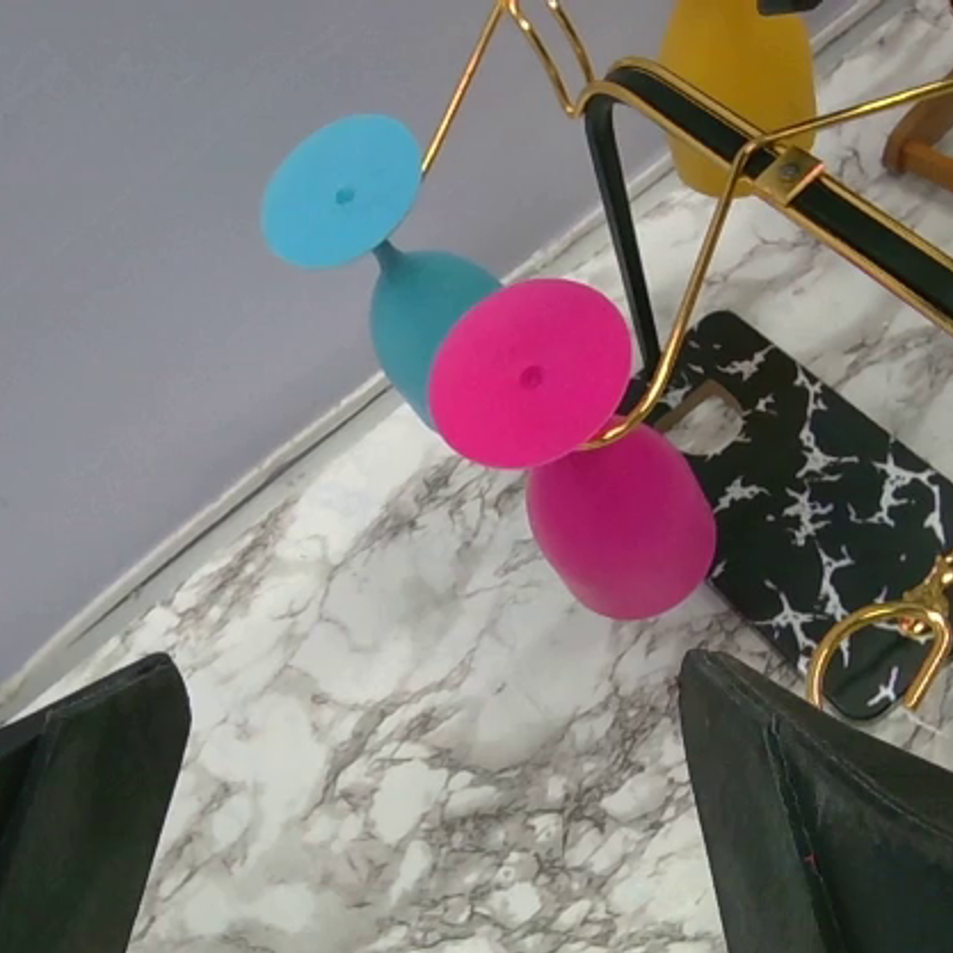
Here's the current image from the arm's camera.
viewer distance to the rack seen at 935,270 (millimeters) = 280
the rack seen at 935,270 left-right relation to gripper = right
